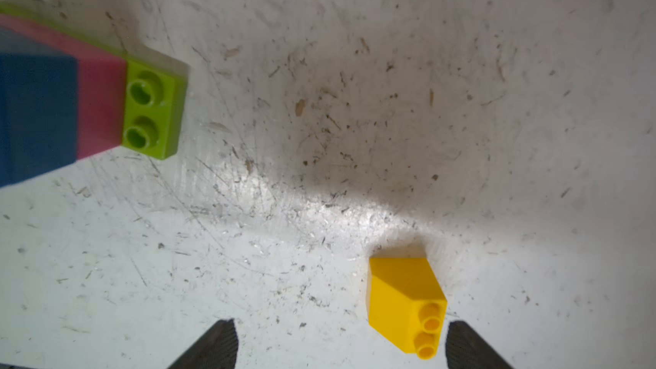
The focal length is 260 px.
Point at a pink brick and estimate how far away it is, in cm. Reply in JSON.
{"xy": [103, 68], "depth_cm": 8.3}
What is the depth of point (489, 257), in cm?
13.9
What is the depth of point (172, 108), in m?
0.099
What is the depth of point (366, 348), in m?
0.162
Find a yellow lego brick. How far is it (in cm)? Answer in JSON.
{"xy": [405, 298], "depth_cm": 11.3}
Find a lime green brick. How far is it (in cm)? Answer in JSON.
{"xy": [154, 87], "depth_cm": 9.2}
